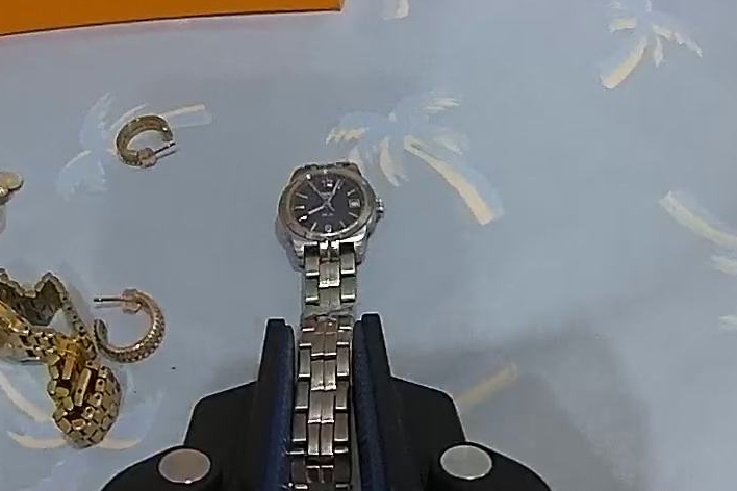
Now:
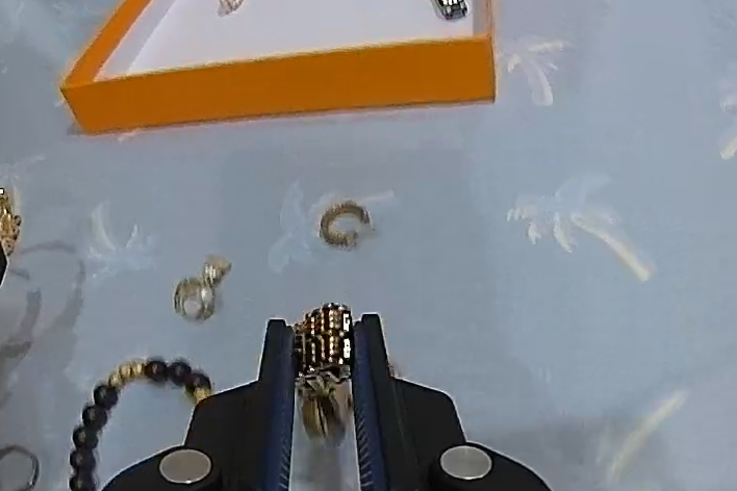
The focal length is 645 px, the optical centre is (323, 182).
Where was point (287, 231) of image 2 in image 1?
[85, 148]
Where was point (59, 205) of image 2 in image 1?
out of view
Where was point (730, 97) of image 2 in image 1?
[623, 20]
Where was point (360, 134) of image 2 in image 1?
[185, 43]
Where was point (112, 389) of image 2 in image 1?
out of view
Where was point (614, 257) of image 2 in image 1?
[451, 192]
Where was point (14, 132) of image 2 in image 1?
out of view
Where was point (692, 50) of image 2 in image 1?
out of view
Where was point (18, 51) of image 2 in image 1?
out of view
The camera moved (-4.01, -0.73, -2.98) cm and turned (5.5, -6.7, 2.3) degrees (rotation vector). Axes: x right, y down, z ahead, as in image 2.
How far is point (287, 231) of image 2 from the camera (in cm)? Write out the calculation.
In image 1: (85, 148)
Lens distortion: too large to triangulate
Estimated depth ≈ 23.5 cm
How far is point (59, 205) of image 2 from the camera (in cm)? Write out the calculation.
In image 1: out of view, so can't triangulate
Estimated depth ≈ 28.1 cm
